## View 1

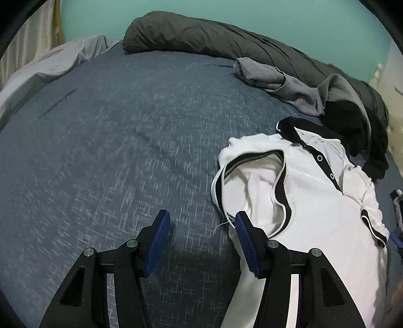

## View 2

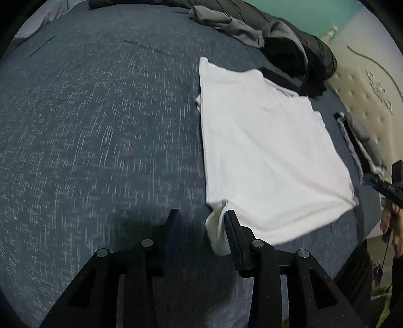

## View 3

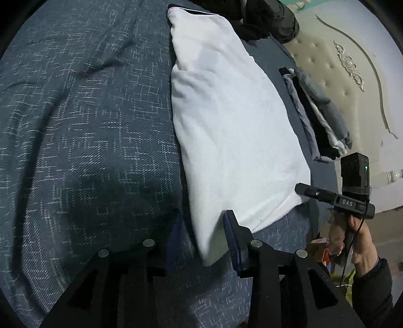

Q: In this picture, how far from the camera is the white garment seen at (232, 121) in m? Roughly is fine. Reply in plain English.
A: It's about 0.15 m away.
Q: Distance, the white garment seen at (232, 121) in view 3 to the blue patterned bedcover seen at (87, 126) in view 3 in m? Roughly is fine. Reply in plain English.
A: Roughly 0.13 m.
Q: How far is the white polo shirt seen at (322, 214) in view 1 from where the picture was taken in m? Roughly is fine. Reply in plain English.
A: Estimated at 0.17 m.
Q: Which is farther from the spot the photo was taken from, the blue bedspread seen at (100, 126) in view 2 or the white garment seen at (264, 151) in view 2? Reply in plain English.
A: The farther one is the white garment.
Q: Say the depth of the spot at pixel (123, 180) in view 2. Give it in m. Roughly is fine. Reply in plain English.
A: 0.13 m.
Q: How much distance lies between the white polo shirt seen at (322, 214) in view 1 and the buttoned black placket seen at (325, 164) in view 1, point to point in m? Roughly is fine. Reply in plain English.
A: Estimated: 0.11 m.
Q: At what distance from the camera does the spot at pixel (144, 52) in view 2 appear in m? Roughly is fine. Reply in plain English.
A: It's roughly 0.22 m from the lens.
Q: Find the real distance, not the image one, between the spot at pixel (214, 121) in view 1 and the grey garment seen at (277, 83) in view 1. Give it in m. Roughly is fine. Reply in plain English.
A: Approximately 0.29 m.
